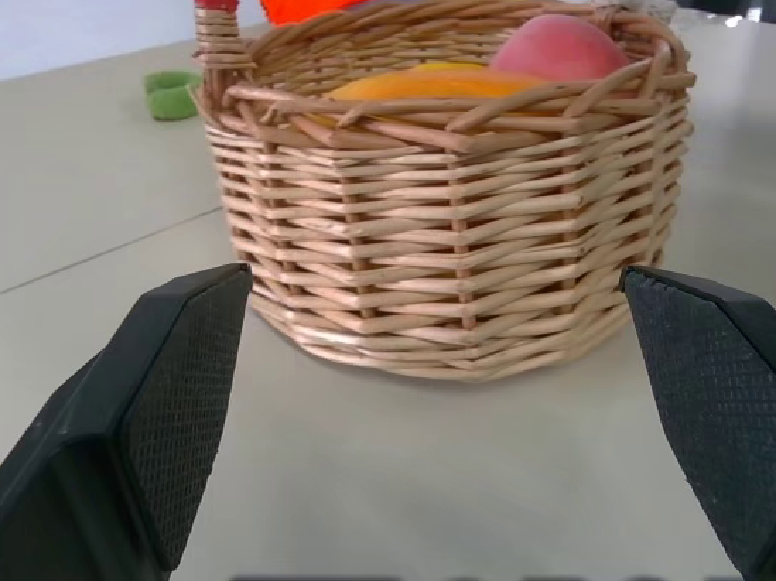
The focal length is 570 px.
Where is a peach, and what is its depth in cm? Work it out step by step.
Pixel: (559, 47)
Opposite edges: (502, 47), (618, 47)
Apparent size = 618 - 502 = 116 px
Actual size ~ 4.7 cm
Distance from the camera = focal length * actual size / apparent size = 570 * 4.7 / 116 = 23.1 cm
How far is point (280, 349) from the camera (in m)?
0.233
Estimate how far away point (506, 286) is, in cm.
18.8
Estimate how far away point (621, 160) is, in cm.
18.4
